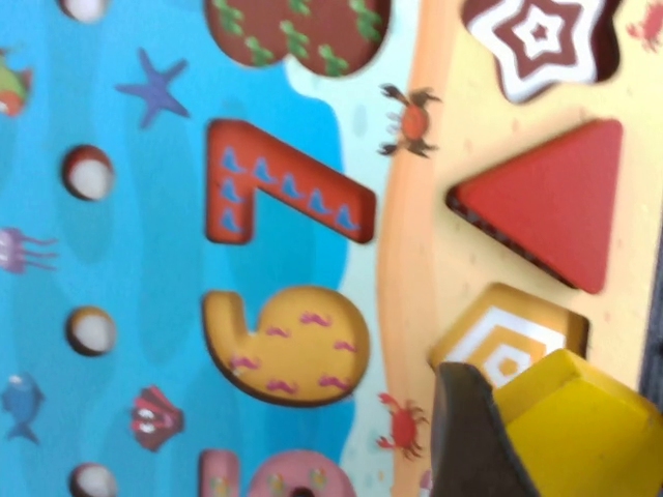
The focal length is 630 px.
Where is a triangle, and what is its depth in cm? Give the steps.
Location: (546, 199)
Edges: (453, 189), (614, 207)
Size in pixels = √((614 − 453)² + (207 − 189)²) = 162 px
Actual size ≈ 3.3 cm
Distance from the camera = focal length × actual size / size in pixels = 630 × 3.3 / 162 = 12.8 cm
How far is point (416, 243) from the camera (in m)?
0.143
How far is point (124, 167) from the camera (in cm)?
14.3
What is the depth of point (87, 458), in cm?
15.5
